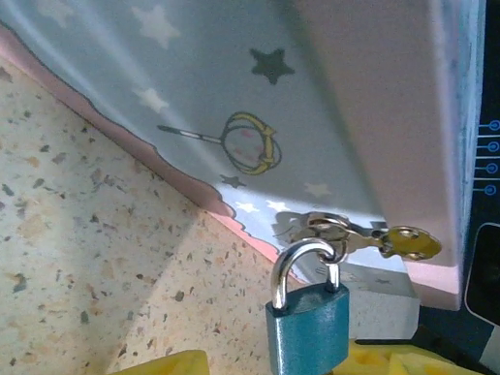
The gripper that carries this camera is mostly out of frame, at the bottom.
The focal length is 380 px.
Aiming the tool tip at the hasp at (322, 226) without moving forward requires 0.006 m to the right and 0.027 m up.
To be level with the hasp at (322, 226), the gripper must still advance 0.026 m.
With respect to the gripper tips, the lateral displacement of the blue padlock at (309, 334) is 0.003 m to the right.
